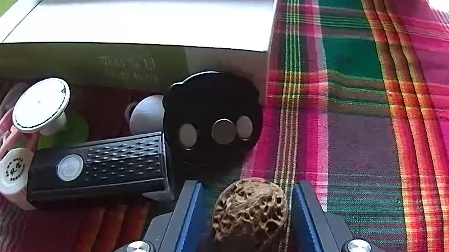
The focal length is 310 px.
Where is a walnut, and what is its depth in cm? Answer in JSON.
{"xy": [249, 219], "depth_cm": 10.1}
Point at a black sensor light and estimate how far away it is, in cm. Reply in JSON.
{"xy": [107, 171], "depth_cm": 11.3}
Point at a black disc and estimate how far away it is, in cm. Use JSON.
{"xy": [214, 121], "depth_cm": 13.2}
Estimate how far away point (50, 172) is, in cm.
11.1
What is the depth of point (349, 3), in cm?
22.6
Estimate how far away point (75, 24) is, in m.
0.22
